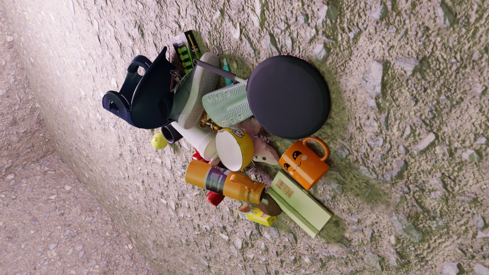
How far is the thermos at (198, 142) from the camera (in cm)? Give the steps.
Edge pixels: (173, 121), (215, 165)
Real size across the view ~ 19.3 cm
Apparent size = sqrt((215 - 173)**2 + (165 - 121)**2) = 61 px
Focal length ~ 350 px
Distance from the camera = focal length * real size / apparent size = 350 * 19.3 / 61 = 110.7 cm
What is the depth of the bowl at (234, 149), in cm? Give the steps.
Edge pixels: (234, 127), (234, 171)
Real size across the view ~ 11.6 cm
Apparent size = 171 - 127 = 44 px
Distance from the camera = focal length * real size / apparent size = 350 * 11.6 / 44 = 92.3 cm
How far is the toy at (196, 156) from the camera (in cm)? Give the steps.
Edge pixels: (195, 149), (216, 206)
Real size across the view ~ 20.5 cm
Apparent size = sqrt((216 - 195)**2 + (206 - 149)**2) = 61 px
Distance from the camera = focal length * real size / apparent size = 350 * 20.5 / 61 = 117.6 cm
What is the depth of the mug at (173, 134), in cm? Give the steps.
Edge pixels: (165, 125), (176, 141)
Real size across the view ~ 6.8 cm
Apparent size = sqrt((176 - 165)**2 + (141 - 125)**2) = 19 px
Distance from the camera = focal length * real size / apparent size = 350 * 6.8 / 19 = 125.3 cm
